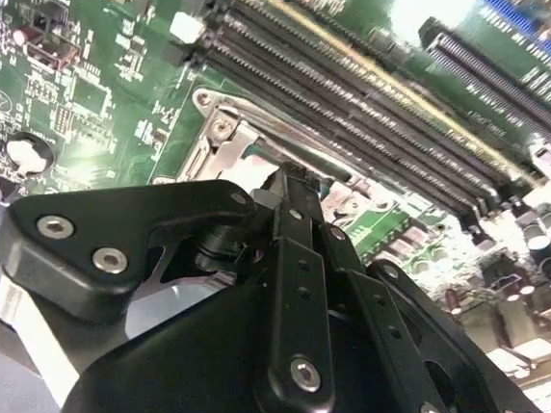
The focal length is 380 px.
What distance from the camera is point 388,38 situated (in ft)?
0.445

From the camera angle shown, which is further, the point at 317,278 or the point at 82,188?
the point at 82,188

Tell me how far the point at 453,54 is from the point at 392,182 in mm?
62

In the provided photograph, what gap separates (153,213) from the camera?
0.282ft

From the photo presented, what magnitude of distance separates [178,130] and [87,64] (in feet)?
0.150

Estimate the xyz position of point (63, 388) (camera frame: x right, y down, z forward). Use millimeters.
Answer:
(-36, 31, 62)

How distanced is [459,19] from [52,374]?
0.150 meters

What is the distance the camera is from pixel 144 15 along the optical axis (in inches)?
5.58

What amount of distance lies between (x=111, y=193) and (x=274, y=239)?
41 millimetres

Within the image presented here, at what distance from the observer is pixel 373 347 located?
0.257 feet

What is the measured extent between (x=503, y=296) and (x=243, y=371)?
7.71 inches

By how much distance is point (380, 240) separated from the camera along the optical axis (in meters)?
0.197

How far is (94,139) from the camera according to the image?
0.182 meters

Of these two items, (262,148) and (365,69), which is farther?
(262,148)

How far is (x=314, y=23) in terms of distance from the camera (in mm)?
134

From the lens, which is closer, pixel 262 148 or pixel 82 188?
pixel 262 148

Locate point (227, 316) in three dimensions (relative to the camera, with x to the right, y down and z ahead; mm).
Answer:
(-9, 22, 75)

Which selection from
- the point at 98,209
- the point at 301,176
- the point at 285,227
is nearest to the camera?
the point at 98,209

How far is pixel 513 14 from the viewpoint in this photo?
0.118 m

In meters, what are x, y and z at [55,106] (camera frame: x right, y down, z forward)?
(-0.102, -0.047, 0.174)

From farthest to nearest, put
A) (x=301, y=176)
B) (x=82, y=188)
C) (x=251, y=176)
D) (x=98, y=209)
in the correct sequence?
(x=82, y=188), (x=251, y=176), (x=301, y=176), (x=98, y=209)

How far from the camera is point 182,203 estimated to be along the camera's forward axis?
0.311 ft

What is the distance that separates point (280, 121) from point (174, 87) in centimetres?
4.7
